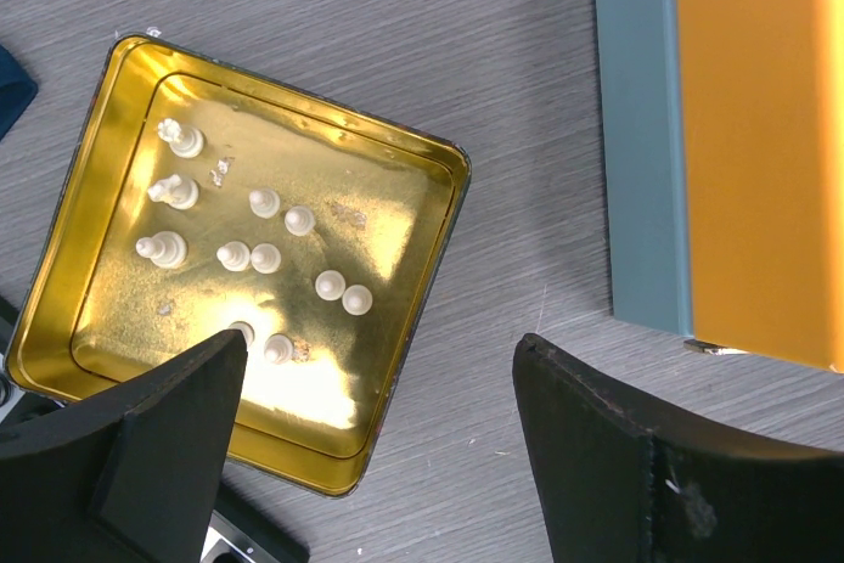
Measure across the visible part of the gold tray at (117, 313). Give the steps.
Real size ≈ 17.7 cm
Opposite edges: (60, 202), (414, 328)
Size in the image = sqrt((414 - 60)^2 + (328 - 202)^2) = 376 px
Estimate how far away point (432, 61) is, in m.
0.284
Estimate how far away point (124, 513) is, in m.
0.082
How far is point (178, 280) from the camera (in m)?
0.282
